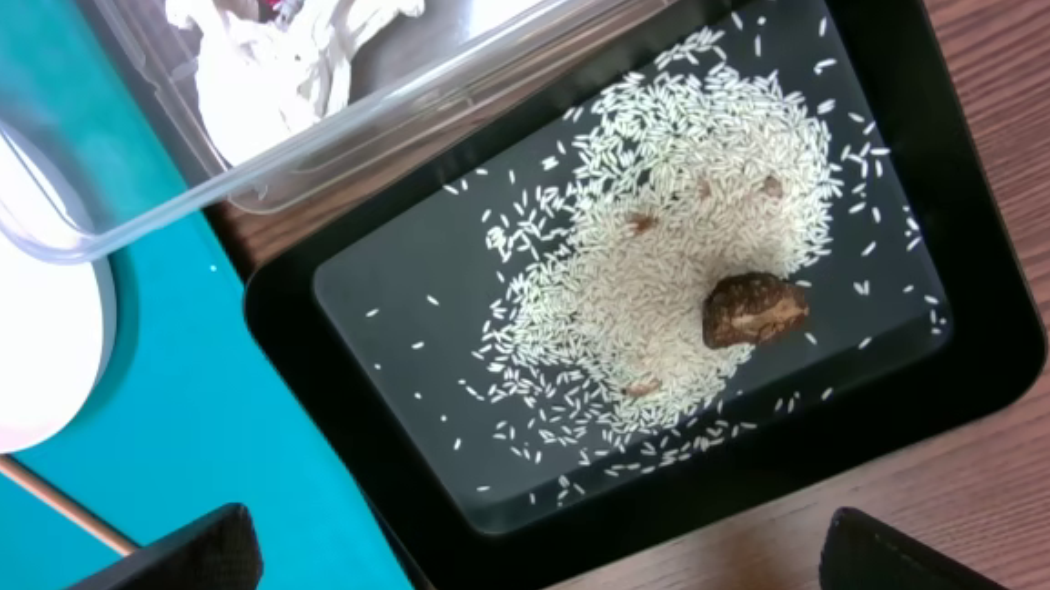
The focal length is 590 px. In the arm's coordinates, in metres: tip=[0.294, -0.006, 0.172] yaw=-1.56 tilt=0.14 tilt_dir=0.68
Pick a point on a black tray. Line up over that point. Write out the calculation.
Black tray: at (979, 363)
Spot straight below the gripper: (574, 275)
Offset right in the image ≈ 0.169 m
Offset up in the image ≈ -0.027 m
Image right, in the arm's axes = (cos(yaw), sin(yaw)) = (cos(-1.56), sin(-1.56)) = (0.011, -1.000)
Image up, in the arm's axes = (-sin(yaw), cos(yaw)) = (1.000, 0.011)
Move = offset right × image right + offset up × image up = 0.169 × (0.011, -1.000) + (-0.027) × (1.000, 0.011) = (-0.025, -0.169) m
New position = tip + move = (0.294, -0.006) + (-0.025, -0.169) = (0.269, -0.175) m
Length of the move = √((-0.025)² + (-0.169)²) = 0.171 m
Already lined up (within 0.02 m)? 0.171 ≥ 0.02, so no
